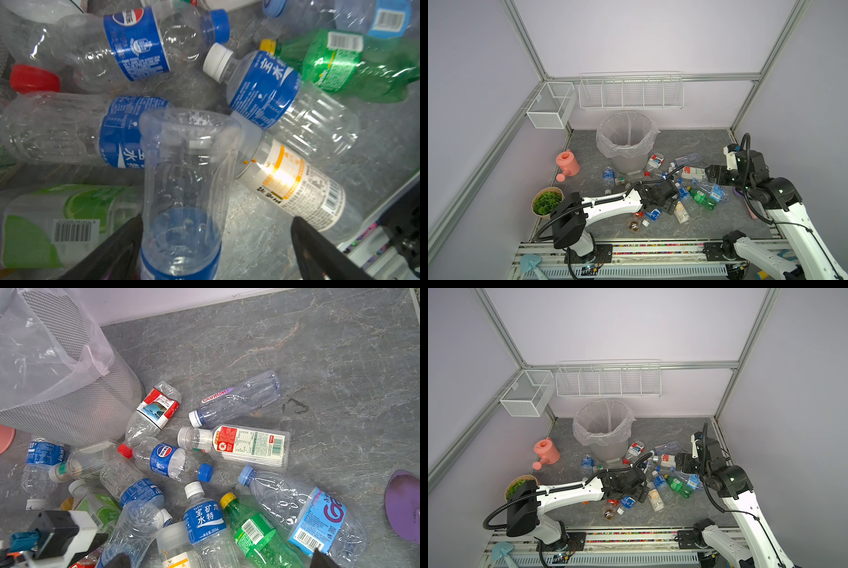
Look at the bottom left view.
the whole purple trowel at <419, 508> depth along approach from the gripper tips (inches) ... 6.2
the whole purple trowel at <419, 508> horizontal offset from tool tip (inches) ... 11.2 to the right
